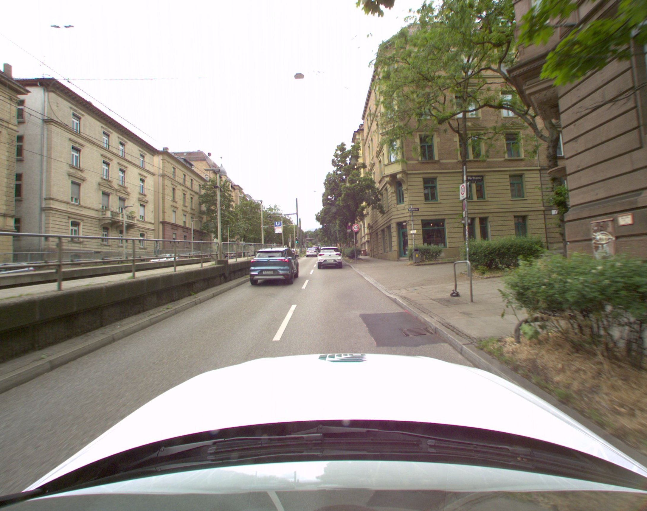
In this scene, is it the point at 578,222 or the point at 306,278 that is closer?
the point at 578,222

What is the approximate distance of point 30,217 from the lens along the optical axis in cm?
2544

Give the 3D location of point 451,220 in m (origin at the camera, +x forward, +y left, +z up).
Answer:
(22.24, -10.14, 2.72)

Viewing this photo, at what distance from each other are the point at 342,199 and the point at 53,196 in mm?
24621

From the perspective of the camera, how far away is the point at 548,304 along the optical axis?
2888 millimetres

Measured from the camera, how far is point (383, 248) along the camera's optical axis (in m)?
28.5

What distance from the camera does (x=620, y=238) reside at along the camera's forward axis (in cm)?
515

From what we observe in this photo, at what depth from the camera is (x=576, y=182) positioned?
242 inches

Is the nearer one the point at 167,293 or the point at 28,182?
the point at 167,293

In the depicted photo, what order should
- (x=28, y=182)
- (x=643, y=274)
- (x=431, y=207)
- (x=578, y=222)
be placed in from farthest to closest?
(x=28, y=182) → (x=431, y=207) → (x=578, y=222) → (x=643, y=274)

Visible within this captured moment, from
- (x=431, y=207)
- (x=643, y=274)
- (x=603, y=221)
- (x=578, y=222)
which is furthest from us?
(x=431, y=207)

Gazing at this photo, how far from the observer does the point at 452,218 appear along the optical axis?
2166 cm

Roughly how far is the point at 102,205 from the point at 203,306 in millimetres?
31285

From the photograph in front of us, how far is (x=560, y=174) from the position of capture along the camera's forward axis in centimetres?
696

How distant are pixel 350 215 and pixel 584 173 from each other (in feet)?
67.3

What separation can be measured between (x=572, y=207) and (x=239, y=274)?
12.6 meters

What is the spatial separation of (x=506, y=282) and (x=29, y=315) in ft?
20.6

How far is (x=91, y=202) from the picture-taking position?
2981 cm

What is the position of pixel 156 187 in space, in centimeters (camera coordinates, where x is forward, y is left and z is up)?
(4288, 2394, 972)

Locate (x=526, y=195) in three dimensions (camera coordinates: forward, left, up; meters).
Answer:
(22.46, -16.52, 4.83)

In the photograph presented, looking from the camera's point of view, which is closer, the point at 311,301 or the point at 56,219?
the point at 311,301

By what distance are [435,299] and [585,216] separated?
3.62 meters

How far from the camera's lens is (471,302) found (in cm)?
640
